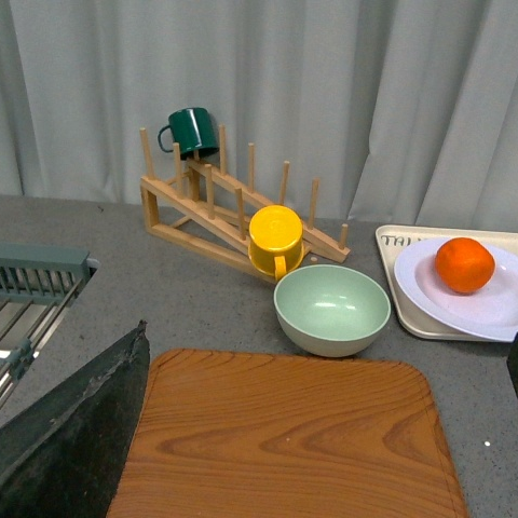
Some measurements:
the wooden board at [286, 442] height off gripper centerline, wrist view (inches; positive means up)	-10.8
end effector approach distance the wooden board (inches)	7.2
